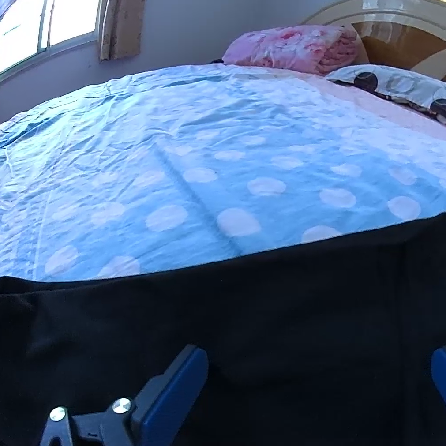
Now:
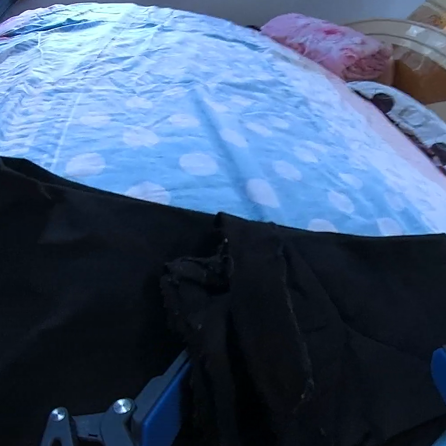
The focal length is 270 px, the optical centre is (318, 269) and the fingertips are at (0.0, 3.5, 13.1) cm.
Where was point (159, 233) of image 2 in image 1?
[127, 309]
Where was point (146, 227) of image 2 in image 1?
[114, 306]
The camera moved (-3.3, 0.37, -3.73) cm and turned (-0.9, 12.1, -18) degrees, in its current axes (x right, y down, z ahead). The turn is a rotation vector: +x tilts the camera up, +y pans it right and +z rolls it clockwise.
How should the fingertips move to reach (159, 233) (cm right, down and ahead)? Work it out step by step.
Same point in image 1: (127, 309)
Lens distortion: too large to triangulate
Depth by eye ≈ 12.1 cm
Right of the camera ≈ -8.2 cm
Down from the camera ≈ -1.8 cm
From the fingertips = (right, down, depth) − fingertips = (-8.2, -1.8, 12.1) − (0.0, 3.5, 13.1) = (-8.2, -5.3, -1.0) cm
Between the fingers? no
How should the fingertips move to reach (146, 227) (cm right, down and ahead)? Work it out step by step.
Same point in image 1: (114, 306)
Lens distortion: too large to triangulate
Depth by eye ≈ 11.8 cm
Right of the camera ≈ -8.9 cm
Down from the camera ≈ -2.2 cm
From the fingertips = (right, down, depth) − fingertips = (-8.9, -2.2, 11.8) − (0.0, 3.5, 13.1) = (-8.9, -5.7, -1.3) cm
Between the fingers? no
